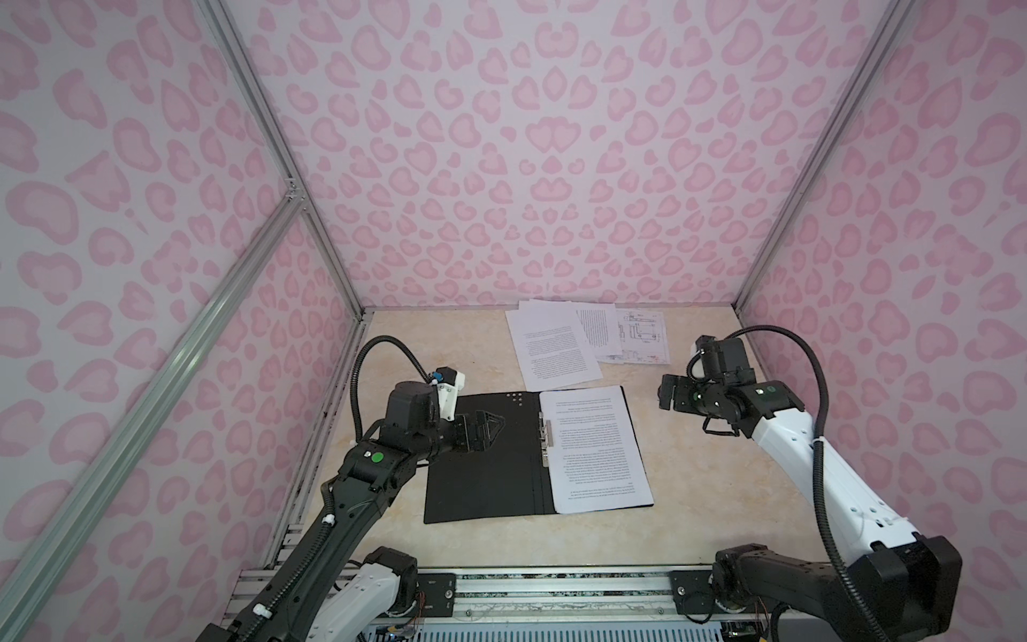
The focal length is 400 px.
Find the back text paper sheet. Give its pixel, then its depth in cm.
(599, 321), 118.9 cm
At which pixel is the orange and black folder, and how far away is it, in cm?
(515, 483), 88.4 cm
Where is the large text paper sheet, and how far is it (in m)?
(553, 350), 1.121 m
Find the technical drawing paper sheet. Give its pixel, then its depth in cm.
(644, 339), 115.6 cm
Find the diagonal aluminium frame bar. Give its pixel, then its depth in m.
(123, 433), 0.537 m
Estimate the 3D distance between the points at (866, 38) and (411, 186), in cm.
96.4
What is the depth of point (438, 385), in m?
0.680
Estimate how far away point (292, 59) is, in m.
0.774
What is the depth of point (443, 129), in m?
0.879
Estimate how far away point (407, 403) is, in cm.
56.9
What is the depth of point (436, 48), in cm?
77.0
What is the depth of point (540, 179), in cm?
96.4
